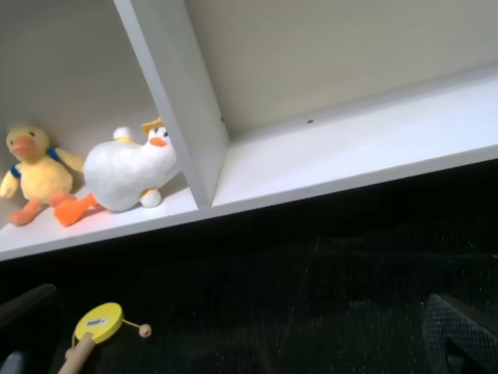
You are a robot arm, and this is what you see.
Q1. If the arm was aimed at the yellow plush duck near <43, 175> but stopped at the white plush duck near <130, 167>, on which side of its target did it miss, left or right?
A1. right

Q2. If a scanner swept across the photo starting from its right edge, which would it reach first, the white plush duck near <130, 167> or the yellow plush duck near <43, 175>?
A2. the white plush duck

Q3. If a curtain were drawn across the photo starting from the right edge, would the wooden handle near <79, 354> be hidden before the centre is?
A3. no

